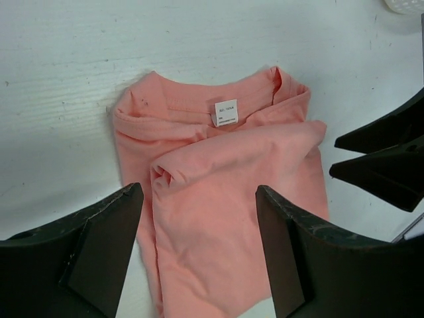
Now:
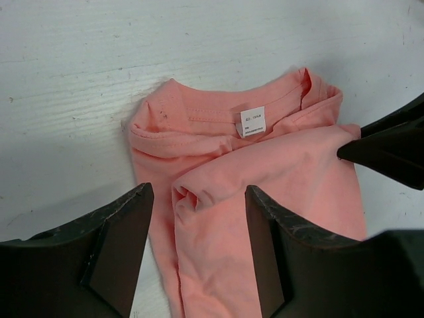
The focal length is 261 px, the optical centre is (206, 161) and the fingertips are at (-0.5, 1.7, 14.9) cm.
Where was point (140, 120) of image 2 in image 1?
[124, 106]
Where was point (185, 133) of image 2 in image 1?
[164, 120]
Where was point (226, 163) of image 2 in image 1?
[200, 149]
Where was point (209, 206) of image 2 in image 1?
[182, 184]
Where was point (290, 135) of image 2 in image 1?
[262, 128]
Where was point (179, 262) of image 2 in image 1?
[157, 236]
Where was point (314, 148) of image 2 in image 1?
[282, 140]
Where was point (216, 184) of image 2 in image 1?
[189, 166]
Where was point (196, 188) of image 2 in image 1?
[172, 168]
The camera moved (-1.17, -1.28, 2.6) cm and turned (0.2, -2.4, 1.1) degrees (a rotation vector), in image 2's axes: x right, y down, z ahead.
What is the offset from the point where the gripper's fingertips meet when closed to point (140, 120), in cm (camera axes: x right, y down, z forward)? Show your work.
Match in image 1: (124, 106)
Lens distortion: small
Corrected for the turn = (124, 106) rotated by (-0.2, 2.4, -1.1) degrees = (135, 109)
Disparity in y = 109 - 120 = -11 px
Pixels from centre = 109 - 161 = -52 px
Depth = (focal length × move down - pixels from centre × move ahead) / disparity = (261 × (-1.28) - (-52) × 2.6) / (-11) = (-334.08 - (-135.2)) / (-11) = -198.88 / (-11) = 18.1 cm
Right of the camera = (x - centre x) × depth / focal length = (140 - 206) × 18.1 / 261 = -4.6 cm
Down from the camera = (y - centre y) × depth / focal length = (120 - 161) × 18.1 / 261 = -2.8 cm
Offset = (right, down, depth) - fingertips = (-4.6, -2.8, 18.1) - (-0.5, 1.7, 14.9) = (-4.1, -4.5, 3.2) cm
Is that point where the fingertips would close? no
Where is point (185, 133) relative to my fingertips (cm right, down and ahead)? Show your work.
Match in image 1: (164, 120)
Lens distortion: small
Corrected for the turn = (164, 120) rotated by (-0.2, 2.4, -1.1) degrees = (174, 122)
Disparity in x = 174 - 185 = -11 px
Pixels from centre = 174 - 206 = -32 px
Depth = (focal length × move right - pixels from centre × move ahead) / disparity = (261 × (-1.17) - (-32) × 2.6) / (-11) = (-305.37 - (-83.2)) / (-11) = -222.17 / (-11) = 20.2 cm
Right of the camera = (x - centre x) × depth / focal length = (185 - 206) × 20.2 / 261 = -1.6 cm
Down from the camera = (y - centre y) × depth / focal length = (133 - 161) × 20.2 / 261 = -2.2 cm
Offset = (right, down, depth) - fingertips = (-1.6, -2.2, 20.2) - (-0.5, 1.7, 14.9) = (-1.1, -3.9, 5.3) cm
Is that point where the fingertips would close? no
